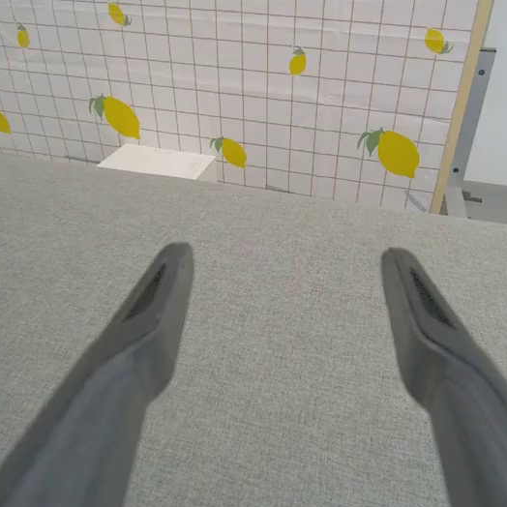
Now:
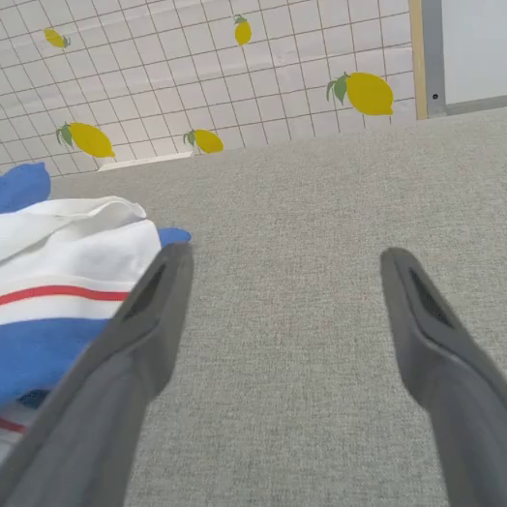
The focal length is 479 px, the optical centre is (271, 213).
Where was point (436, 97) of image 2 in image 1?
[457, 171]
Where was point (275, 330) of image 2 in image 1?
[301, 406]
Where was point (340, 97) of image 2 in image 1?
[369, 148]
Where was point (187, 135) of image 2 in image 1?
[215, 140]
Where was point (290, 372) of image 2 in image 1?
[311, 453]
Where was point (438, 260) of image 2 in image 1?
hidden
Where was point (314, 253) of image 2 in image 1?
[345, 337]
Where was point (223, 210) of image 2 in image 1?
[263, 263]
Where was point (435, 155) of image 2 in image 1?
[465, 266]
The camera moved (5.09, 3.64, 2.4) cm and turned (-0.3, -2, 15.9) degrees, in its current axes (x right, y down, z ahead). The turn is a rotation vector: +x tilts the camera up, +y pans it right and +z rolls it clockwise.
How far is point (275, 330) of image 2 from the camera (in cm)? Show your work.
Same point in image 1: (301, 406)
Lens distortion: small
With the camera's turn undone = (301, 406) rotated by (0.3, 2, -15.9) degrees = (369, 386)
Shift in x = 369 − 275 = 94 px
Pixels from centre = 369 − 271 = 98 px
Depth = (focal length × move right − pixels from centre × move ahead) ÷ shift = (479 × 5.09 − 98 × 2.4) ÷ 94 = (2438.11 − 235.2) ÷ 94 = 2202.91 ÷ 94 = 23.4 cm
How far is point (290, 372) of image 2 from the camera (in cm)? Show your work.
Same point in image 1: (311, 453)
Lens distortion: small
With the camera's turn undone = (311, 453) rotated by (0.3, 2, -15.9) degrees = (392, 429)
Shift in x = 392 − 290 = 102 px
Pixels from centre = 392 − 271 = 121 px
Depth = (focal length × move right − pixels from centre × move ahead) ÷ shift = (479 × 5.09 − 121 × 2.4) ÷ 102 = (2438.11 − 290.4) ÷ 102 = 2147.71 ÷ 102 = 21.1 cm
